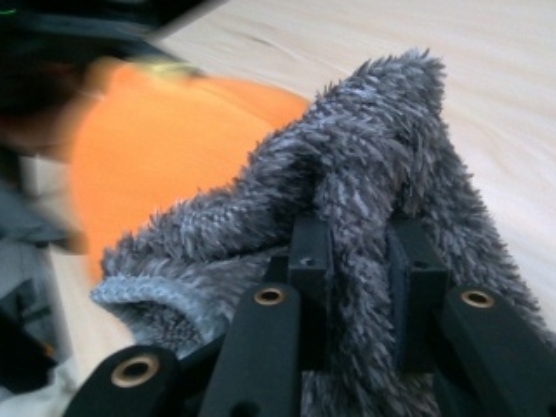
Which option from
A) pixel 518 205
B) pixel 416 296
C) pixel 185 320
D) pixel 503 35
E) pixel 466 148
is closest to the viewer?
pixel 416 296

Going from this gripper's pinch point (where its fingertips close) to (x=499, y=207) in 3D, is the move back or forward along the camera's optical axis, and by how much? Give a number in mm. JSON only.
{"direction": "forward", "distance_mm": 65}

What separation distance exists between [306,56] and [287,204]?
0.291m

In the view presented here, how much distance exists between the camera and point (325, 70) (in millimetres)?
318

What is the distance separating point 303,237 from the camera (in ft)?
0.270

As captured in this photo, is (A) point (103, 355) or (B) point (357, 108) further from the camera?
(A) point (103, 355)

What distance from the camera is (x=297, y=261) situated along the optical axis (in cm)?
7.3

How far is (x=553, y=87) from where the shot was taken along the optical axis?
21.1cm

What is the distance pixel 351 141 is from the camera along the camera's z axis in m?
0.085

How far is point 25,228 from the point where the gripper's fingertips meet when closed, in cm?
11.7

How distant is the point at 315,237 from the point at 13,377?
0.527 metres

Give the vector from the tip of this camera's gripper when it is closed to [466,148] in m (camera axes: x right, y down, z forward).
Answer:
(0.088, -0.041, 0.096)

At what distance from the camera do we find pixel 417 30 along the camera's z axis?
308 mm

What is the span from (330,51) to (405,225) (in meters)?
0.291

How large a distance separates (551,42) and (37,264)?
1.690 meters

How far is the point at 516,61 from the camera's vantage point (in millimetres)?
238

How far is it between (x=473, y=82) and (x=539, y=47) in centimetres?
5.3

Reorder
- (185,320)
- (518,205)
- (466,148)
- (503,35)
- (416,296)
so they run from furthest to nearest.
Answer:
(503,35), (466,148), (518,205), (185,320), (416,296)

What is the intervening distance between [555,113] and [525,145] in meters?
0.029

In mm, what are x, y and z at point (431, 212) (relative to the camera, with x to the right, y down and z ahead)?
(40, 1, 95)

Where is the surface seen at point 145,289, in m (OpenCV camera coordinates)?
(-0.031, 0.019, 0.093)

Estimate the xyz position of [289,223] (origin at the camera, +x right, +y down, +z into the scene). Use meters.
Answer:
(0.003, 0.004, 0.094)

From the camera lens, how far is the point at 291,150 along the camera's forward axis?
8.7 cm

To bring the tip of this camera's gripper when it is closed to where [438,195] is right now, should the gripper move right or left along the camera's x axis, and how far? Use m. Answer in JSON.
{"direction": "right", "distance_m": 0.022}

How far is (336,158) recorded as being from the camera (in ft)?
0.283

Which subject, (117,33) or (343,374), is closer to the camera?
(343,374)

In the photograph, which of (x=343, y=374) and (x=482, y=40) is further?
(x=482, y=40)
